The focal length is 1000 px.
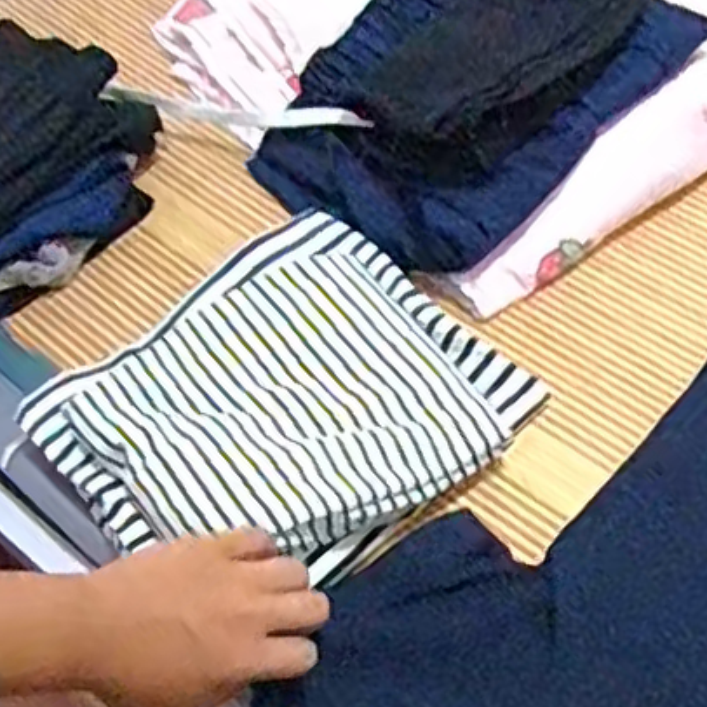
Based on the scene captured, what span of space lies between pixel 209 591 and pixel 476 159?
38.3 centimetres

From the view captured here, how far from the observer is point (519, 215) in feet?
2.38

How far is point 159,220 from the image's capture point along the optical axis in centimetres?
82.1

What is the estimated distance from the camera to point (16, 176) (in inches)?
29.95

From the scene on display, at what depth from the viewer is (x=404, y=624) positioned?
0.56 metres

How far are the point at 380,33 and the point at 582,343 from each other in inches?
11.82

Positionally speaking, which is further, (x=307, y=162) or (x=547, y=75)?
(x=307, y=162)

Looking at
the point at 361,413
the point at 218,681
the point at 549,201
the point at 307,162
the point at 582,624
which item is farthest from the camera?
the point at 307,162

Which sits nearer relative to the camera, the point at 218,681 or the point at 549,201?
the point at 218,681

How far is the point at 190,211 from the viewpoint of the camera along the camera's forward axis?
32.62 inches

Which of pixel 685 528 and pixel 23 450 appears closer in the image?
pixel 685 528

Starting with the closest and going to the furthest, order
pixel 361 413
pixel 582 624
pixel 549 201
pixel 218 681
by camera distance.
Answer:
pixel 218 681
pixel 582 624
pixel 361 413
pixel 549 201

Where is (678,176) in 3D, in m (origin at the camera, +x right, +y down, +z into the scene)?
(0.246, -0.131, 0.765)

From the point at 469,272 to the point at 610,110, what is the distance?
15.7 centimetres

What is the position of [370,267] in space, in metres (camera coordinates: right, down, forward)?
(0.013, -0.060, 0.725)

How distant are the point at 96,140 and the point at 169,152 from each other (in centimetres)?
6.3

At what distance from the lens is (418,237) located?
72.4 cm

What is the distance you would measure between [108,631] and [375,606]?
16.8 cm

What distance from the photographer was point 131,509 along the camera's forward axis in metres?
0.61

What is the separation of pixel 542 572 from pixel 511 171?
0.30 m

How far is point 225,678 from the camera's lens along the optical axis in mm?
484

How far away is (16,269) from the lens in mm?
754

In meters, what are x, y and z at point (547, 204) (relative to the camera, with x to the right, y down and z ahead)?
(0.139, -0.104, 0.725)
